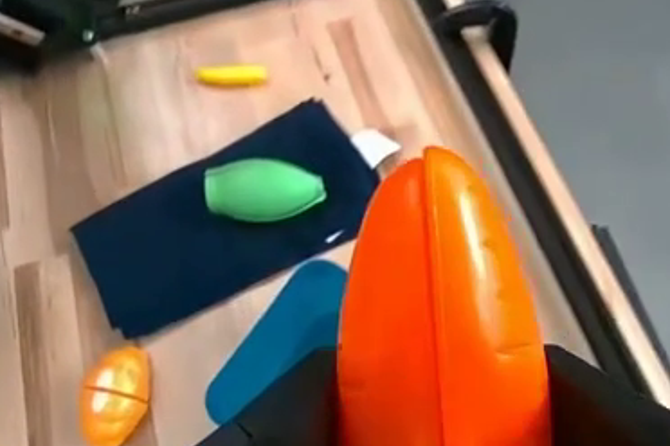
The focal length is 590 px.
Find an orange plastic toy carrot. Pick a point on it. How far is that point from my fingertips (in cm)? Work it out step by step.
Where the fingertips would meet: pixel (446, 372), depth ≈ 10.9 cm
Orange plastic toy carrot: pixel (443, 403), depth ≈ 8.1 cm
Forward = object depth - fingertip depth = 8.1 - 10.9 = -2.8 cm
Right of the fingertips ≈ -0.3 cm
Down from the fingertips ≈ 0.0 cm
Distance = √(forward² + right² + down²) = √((-2.8)² + (-0.3)² + 0.0²) = 2.8 cm
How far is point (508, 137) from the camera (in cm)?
50.3
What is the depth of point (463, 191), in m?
0.09
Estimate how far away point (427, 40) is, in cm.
55.9
